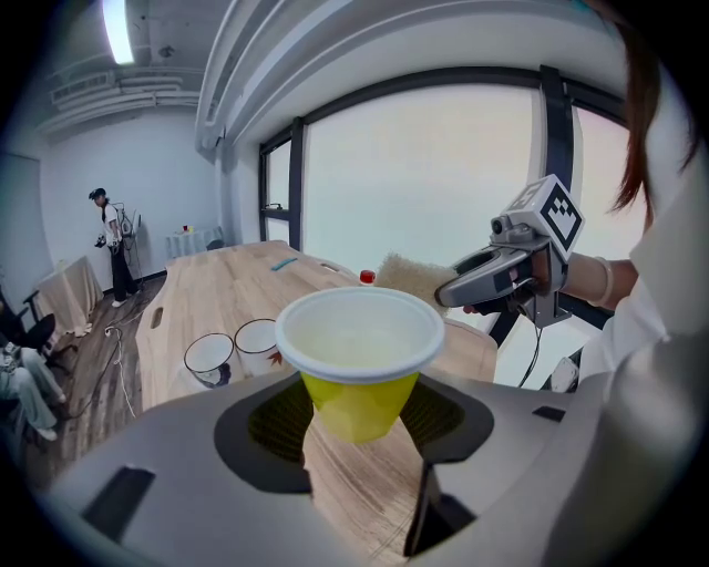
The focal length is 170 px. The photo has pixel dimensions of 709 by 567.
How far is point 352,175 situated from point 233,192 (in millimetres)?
1939

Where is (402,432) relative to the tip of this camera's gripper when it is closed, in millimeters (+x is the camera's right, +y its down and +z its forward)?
(67, 169, 90)

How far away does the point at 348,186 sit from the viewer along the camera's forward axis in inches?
41.47

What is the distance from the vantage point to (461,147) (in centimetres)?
55.9

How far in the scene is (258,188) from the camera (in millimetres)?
1821

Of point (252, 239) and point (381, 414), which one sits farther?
point (252, 239)

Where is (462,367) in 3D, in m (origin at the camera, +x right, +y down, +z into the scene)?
(0.245, 0.185, 0.317)

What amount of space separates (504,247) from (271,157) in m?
2.326

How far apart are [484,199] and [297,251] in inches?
38.83

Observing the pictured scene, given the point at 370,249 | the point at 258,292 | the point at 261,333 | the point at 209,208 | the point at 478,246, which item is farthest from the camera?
the point at 209,208

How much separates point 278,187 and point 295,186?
0.506 m

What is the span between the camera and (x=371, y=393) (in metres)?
0.068

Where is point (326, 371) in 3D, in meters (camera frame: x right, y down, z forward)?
(-0.010, 0.033, 0.059)

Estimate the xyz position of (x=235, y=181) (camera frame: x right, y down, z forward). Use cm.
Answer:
(-151.9, -134.3, 171.9)

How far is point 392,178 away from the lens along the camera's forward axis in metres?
0.838

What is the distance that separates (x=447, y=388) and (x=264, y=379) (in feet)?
0.313

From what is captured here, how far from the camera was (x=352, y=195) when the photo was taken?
41.41 inches

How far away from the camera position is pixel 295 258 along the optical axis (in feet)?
2.748

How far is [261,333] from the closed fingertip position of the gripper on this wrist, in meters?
0.201

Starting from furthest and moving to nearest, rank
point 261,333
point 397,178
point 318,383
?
point 397,178 → point 261,333 → point 318,383

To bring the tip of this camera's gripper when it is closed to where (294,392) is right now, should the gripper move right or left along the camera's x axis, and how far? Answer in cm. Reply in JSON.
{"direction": "left", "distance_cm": 4.0}

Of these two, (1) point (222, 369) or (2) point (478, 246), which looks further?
(2) point (478, 246)

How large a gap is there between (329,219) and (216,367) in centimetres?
125.6

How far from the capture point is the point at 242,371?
0.718ft

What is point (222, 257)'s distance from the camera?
77.9 cm

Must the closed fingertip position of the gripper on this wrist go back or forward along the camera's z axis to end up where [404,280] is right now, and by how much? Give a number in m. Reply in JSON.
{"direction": "forward", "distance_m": 0.060}

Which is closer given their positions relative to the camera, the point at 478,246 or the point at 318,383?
the point at 318,383
